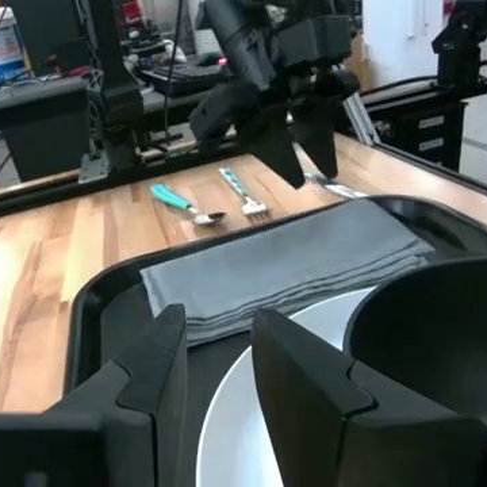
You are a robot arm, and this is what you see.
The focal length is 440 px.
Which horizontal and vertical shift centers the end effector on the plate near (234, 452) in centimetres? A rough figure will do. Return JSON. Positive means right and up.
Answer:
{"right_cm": 2, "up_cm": -12}
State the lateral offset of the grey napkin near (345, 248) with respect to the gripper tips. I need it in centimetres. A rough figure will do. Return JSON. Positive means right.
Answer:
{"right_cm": 14}
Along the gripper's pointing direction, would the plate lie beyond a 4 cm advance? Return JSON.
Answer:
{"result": true}
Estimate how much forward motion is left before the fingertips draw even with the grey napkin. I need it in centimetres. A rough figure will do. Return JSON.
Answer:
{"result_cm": 27}
